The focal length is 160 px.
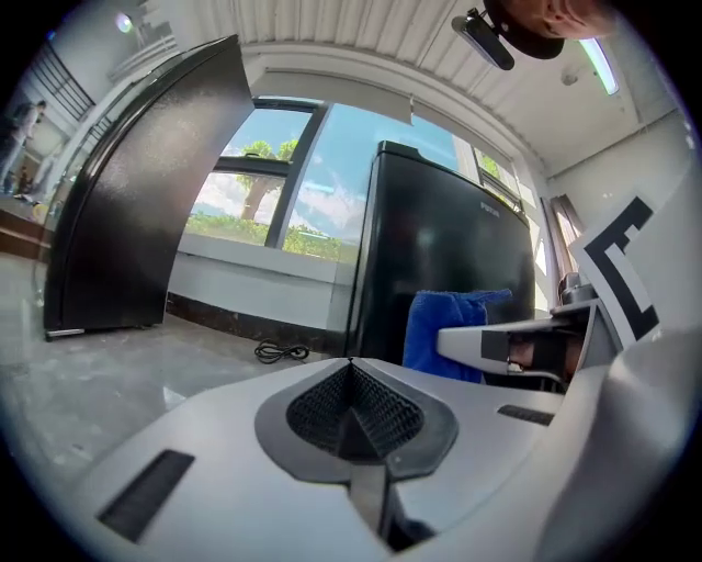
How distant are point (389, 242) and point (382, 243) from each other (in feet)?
0.034

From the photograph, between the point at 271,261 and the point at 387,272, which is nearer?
the point at 387,272

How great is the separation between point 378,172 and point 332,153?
132.6 centimetres

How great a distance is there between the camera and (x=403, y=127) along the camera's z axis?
1.460 meters

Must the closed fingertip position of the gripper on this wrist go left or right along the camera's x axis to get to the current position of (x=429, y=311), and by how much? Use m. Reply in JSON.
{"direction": "right", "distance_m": 0.068}

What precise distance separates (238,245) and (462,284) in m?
0.779

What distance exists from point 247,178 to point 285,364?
4.221 ft

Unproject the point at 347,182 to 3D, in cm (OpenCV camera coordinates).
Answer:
(-1.6, -73.1, 116.9)

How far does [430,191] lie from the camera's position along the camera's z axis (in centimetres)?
21.5

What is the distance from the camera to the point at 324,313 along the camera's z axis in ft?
2.238

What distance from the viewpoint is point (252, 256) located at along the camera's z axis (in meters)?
0.640

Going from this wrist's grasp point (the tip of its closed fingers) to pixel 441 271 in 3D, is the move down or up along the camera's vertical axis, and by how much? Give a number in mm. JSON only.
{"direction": "up", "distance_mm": 62}

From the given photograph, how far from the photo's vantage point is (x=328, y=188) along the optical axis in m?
1.130

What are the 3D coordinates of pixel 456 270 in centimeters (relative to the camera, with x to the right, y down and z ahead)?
(15.0, -1.0, 20.8)

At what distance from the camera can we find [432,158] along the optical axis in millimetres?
1500

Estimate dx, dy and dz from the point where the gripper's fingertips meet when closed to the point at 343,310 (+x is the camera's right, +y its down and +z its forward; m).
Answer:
(-0.016, -0.006, 0.128)

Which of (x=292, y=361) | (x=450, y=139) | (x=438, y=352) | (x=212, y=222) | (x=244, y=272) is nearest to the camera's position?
(x=438, y=352)

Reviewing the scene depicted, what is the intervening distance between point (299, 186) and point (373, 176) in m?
1.024

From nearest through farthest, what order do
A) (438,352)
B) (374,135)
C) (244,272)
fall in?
(438,352)
(244,272)
(374,135)

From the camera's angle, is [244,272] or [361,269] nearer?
[361,269]

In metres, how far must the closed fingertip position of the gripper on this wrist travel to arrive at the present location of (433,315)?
0.082

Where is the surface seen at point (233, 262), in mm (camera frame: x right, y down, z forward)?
(-498, -65, 626)

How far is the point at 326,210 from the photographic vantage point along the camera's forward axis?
1105 mm

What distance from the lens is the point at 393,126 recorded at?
1.423 metres

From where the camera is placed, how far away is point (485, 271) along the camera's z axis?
21.9 cm

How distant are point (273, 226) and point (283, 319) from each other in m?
0.586

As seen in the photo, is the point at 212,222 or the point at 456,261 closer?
the point at 456,261
